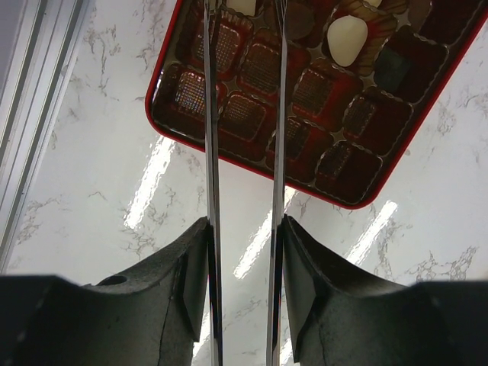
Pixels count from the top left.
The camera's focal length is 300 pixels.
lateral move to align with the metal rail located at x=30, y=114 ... left: 17.9cm
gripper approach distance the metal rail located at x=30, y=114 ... 12.1cm
